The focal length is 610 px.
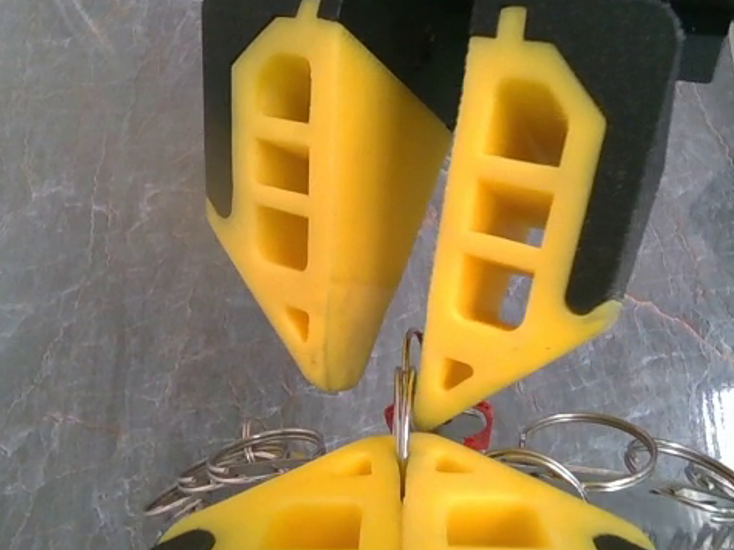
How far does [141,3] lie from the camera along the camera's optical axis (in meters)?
0.46

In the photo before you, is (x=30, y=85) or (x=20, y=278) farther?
(x=30, y=85)

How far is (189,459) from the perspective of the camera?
27.9cm

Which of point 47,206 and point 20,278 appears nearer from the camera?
point 20,278

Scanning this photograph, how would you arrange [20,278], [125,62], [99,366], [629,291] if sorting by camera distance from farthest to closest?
1. [125,62]
2. [20,278]
3. [99,366]
4. [629,291]

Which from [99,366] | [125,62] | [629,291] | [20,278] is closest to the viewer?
[629,291]

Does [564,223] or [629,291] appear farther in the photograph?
[629,291]

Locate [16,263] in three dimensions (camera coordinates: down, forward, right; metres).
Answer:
(-0.007, 0.348, -0.197)

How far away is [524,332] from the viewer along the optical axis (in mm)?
85

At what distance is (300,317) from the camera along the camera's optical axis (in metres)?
0.11

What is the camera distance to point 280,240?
10.6 centimetres

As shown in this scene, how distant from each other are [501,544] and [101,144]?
38.1cm

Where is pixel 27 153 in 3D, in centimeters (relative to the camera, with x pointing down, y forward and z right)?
(-7.8, 39.2, -21.7)

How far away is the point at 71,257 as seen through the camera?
34.5 centimetres

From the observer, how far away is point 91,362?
311 mm

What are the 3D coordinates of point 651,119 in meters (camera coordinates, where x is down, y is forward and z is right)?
(-0.019, 0.070, 0.034)

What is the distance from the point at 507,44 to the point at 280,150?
0.04 metres

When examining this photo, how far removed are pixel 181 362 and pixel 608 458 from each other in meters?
0.20

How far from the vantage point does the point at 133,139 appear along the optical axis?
386 millimetres

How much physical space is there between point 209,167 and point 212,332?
0.22 meters

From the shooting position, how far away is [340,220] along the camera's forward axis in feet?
0.32

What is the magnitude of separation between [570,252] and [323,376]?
4.7 cm
